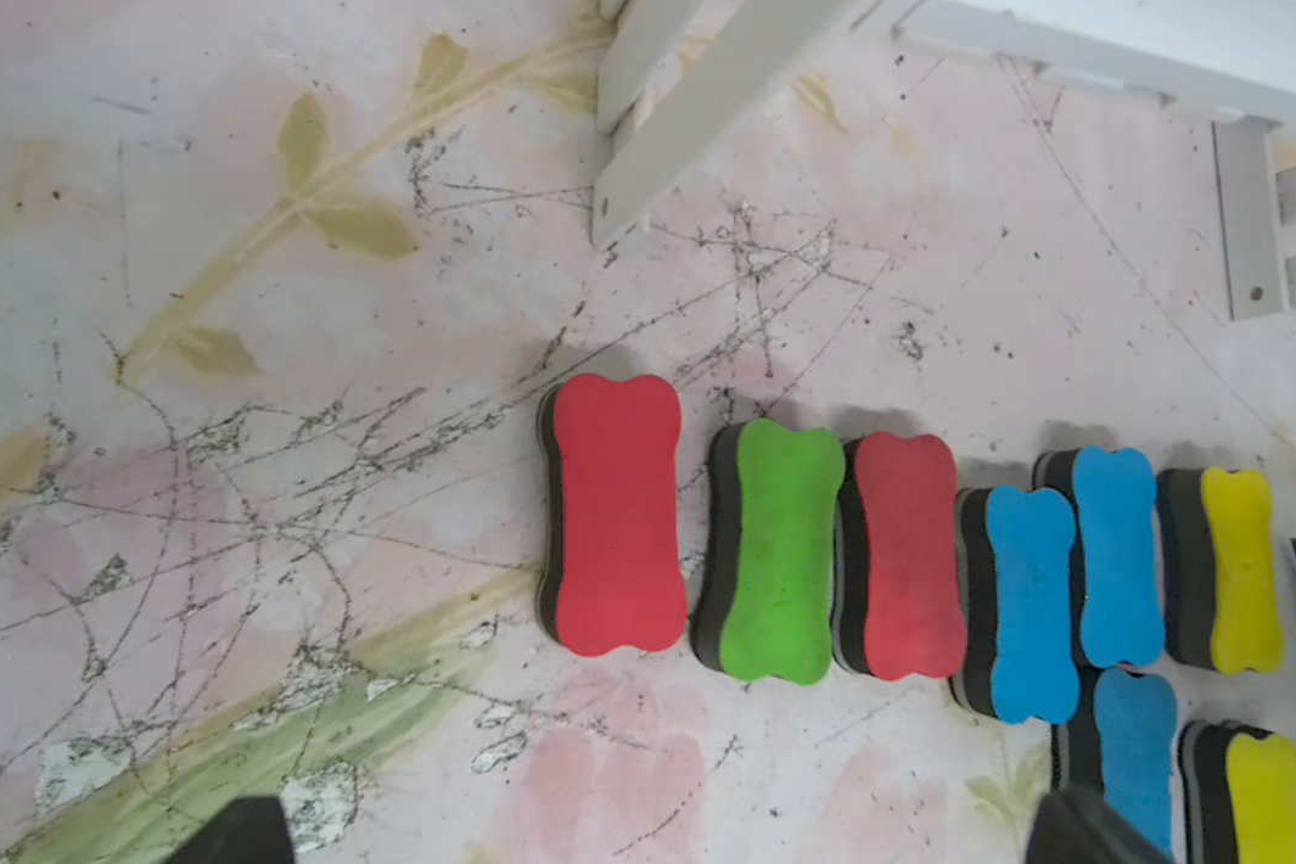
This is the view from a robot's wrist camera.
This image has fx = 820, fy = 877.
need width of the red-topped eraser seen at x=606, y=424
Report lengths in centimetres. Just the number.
3.5
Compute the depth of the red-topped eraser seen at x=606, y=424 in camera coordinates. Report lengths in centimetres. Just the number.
22.7
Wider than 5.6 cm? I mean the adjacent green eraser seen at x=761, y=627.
Nope.
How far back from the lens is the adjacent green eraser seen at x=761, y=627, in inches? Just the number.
9.2
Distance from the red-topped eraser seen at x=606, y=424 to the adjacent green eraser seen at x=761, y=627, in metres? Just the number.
0.071
